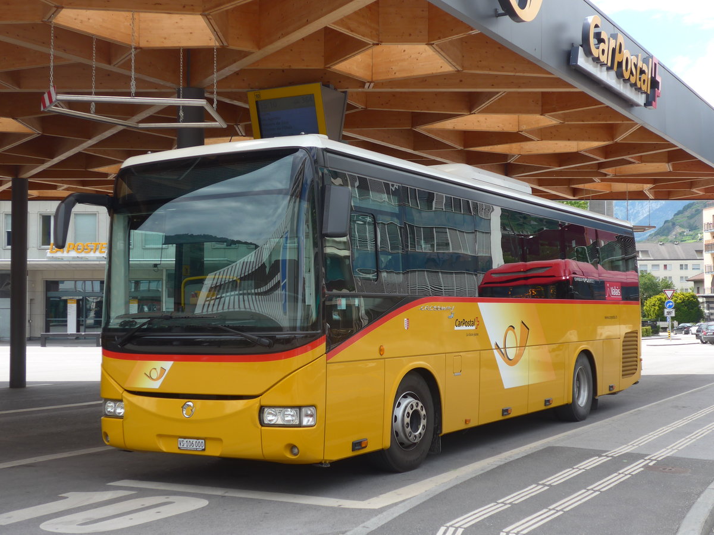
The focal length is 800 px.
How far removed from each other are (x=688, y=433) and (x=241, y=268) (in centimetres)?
727

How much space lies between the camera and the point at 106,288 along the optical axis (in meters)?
7.69

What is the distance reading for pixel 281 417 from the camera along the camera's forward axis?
6.77 metres

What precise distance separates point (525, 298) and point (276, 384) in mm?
5069

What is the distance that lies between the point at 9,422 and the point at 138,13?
7.04 meters

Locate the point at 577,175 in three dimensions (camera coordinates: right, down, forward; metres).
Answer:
(6.36, -2.67, 23.14)

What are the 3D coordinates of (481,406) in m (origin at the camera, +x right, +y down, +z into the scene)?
(1.49, 1.66, 9.57)

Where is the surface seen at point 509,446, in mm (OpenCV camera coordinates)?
(1919, 2255, 10078)

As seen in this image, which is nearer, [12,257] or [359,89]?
[359,89]

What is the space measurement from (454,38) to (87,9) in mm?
4705

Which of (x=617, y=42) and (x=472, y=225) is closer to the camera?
(x=472, y=225)

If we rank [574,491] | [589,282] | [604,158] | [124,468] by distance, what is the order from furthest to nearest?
[604,158] → [589,282] → [124,468] → [574,491]

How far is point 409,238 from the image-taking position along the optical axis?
8.38 meters

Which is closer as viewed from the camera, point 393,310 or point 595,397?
point 393,310

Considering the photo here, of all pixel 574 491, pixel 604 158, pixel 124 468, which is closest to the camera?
pixel 574 491

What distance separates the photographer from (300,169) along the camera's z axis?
705cm

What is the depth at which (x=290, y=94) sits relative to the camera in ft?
42.3

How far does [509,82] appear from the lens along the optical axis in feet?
42.7

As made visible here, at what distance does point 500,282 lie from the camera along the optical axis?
10203mm

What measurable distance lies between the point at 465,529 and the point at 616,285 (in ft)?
30.2

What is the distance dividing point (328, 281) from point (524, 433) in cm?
551

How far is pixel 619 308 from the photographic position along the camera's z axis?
14.2 meters

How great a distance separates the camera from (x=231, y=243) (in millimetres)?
7031
